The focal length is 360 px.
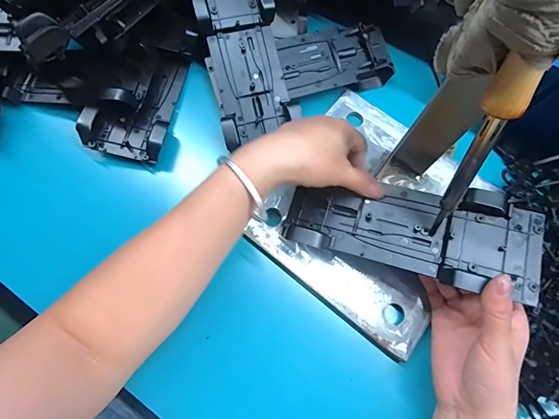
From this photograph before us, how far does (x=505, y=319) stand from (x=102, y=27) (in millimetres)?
414

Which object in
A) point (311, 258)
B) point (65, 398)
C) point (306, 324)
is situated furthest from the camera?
point (306, 324)

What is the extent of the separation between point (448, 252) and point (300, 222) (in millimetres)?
120

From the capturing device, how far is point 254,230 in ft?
1.113

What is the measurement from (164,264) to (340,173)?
0.147m

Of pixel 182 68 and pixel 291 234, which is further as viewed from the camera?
pixel 182 68

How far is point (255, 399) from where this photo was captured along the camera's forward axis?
353 mm

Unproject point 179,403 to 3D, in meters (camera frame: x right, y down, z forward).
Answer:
(-0.090, 0.172, 0.337)

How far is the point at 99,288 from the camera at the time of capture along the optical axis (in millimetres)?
261

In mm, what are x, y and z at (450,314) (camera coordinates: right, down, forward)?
(139, 85, 301)

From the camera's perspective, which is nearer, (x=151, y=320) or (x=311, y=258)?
(x=151, y=320)

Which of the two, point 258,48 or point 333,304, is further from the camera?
point 258,48

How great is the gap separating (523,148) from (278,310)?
1.004ft

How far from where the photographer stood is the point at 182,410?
33.7 cm

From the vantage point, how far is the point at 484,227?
0.921ft

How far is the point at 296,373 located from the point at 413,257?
0.165 meters

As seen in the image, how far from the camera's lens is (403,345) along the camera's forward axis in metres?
0.316

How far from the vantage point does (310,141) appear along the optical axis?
0.264 m

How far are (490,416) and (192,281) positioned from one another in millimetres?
222

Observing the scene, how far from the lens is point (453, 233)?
285 millimetres

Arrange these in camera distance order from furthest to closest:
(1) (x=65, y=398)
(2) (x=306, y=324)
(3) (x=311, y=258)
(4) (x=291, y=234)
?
1. (2) (x=306, y=324)
2. (3) (x=311, y=258)
3. (4) (x=291, y=234)
4. (1) (x=65, y=398)

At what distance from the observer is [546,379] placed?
1.021 ft

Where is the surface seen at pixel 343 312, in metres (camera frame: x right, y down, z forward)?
(0.055, 0.088, 0.321)
